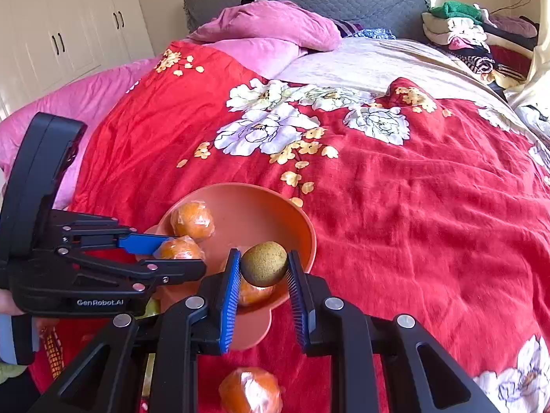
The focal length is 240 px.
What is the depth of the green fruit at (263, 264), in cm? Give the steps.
Physical size ≈ 2.1 cm
Endpoints: (257, 244), (271, 285)
Size in the image = √((271 − 257)² + (285 − 244)²) = 43 px
Distance = focal length × physical size / size in the image = 240 × 2.1 / 43 = 11.7 cm
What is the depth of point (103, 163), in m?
0.352
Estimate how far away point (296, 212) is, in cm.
20.9
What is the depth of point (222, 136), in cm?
36.3
